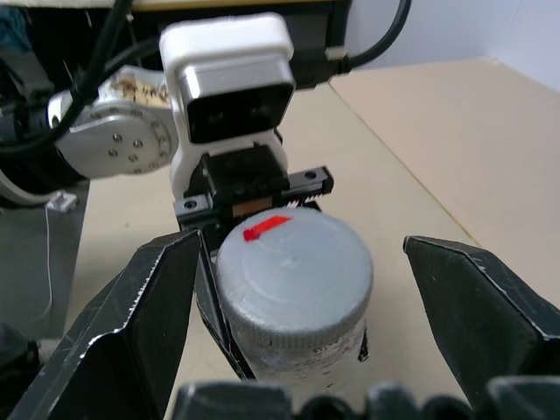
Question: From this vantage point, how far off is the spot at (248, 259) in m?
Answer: Its depth is about 0.105 metres.

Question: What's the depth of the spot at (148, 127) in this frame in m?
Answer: That's 0.206 metres.

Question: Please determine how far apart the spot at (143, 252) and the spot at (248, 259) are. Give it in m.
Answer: The distance is about 0.036 metres.

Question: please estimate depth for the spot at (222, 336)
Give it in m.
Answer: About 0.125 metres from the camera.

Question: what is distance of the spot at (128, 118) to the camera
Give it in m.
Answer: About 0.199 metres.

